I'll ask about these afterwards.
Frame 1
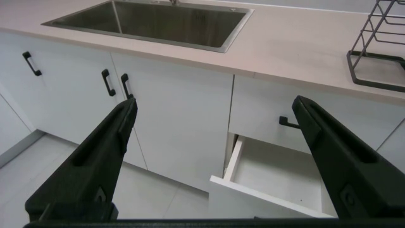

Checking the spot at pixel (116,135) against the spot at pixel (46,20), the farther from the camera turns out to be the spot at pixel (46,20).
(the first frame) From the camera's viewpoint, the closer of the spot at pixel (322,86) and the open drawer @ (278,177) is the spot at pixel (322,86).
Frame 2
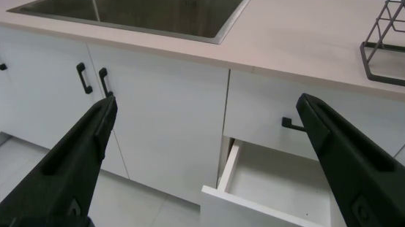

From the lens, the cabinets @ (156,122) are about 68.4 centimeters away.
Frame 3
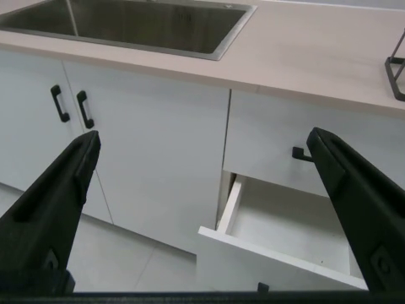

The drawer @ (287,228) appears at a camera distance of 71.2 centimeters.
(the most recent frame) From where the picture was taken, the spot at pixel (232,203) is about 60.1 centimeters away.
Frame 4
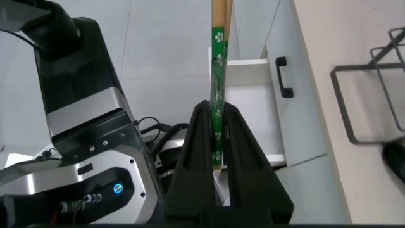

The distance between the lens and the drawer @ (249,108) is 68.8 centimeters.
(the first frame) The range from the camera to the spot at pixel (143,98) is 66.9 centimeters.
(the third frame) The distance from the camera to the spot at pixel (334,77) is 48.2 centimeters.
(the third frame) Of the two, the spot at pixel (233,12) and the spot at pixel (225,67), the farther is the spot at pixel (233,12).
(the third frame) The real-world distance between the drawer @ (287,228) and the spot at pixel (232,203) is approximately 20.7 centimeters.
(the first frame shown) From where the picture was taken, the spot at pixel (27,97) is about 96.0 centimeters away.
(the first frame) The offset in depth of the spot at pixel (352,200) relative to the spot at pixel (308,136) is -3.4 centimeters.
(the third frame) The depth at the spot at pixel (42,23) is 82.3 centimeters.
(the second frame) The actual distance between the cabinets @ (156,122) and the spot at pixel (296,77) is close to 39.6 centimeters.
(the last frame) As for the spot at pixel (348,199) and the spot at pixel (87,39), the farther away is the spot at pixel (87,39).
